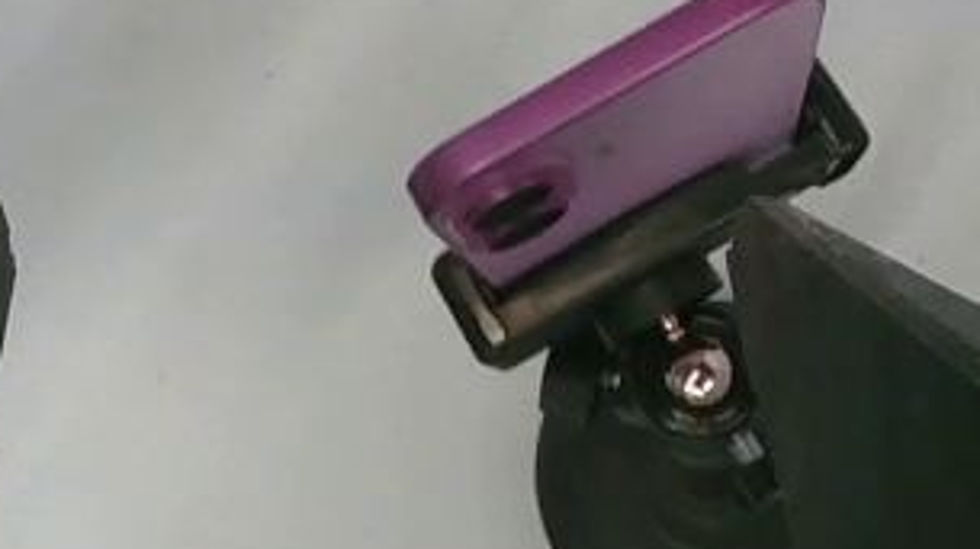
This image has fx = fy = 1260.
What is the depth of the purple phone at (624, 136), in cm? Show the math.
Physical size ~ 7.2 cm
Edge pixels: (442, 237), (821, 27)
Size in pixels = sqrt((821 - 442)**2 + (237 - 27)**2) = 433 px
Distance from the camera = focal length * physical size / size in pixels = 1260 * 7.2 / 433 = 21.0 cm
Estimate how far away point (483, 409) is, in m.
0.43
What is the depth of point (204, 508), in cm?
44.6
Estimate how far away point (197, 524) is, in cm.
44.4
